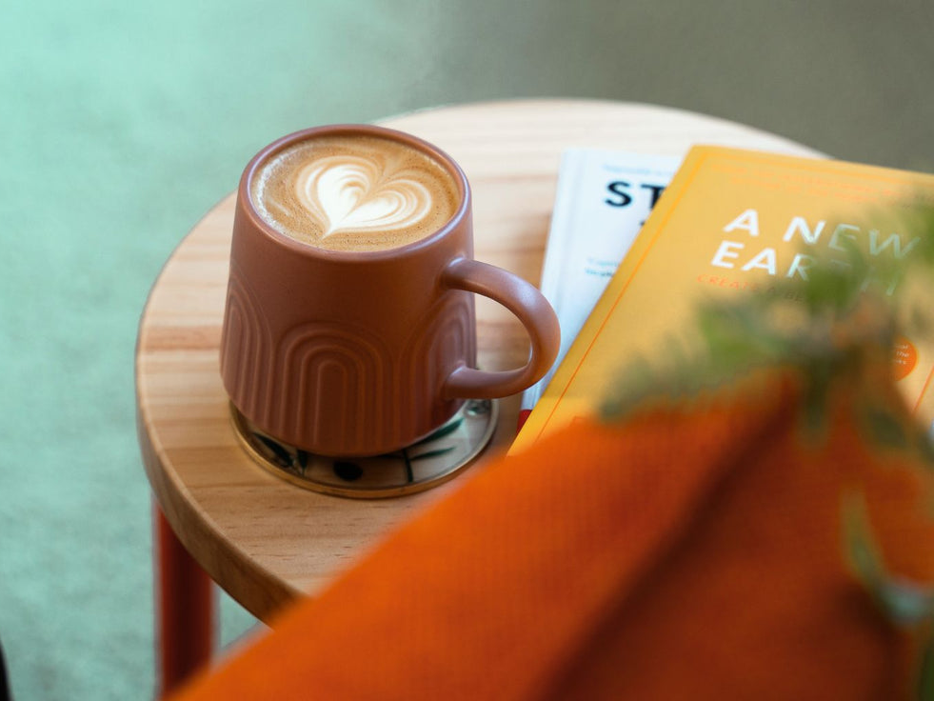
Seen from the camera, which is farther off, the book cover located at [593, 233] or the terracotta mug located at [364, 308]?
The book cover.
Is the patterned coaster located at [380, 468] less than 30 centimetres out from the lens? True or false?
False.
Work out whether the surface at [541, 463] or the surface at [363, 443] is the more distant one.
The surface at [363, 443].
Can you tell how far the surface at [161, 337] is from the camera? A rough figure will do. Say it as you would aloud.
Sixty-seven centimetres.
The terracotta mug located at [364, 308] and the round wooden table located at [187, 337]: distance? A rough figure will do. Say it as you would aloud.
Fourteen centimetres.
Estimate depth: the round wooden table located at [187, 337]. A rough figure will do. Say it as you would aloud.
Sixty-seven centimetres.
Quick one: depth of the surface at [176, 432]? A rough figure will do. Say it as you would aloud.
Sixty-two centimetres.
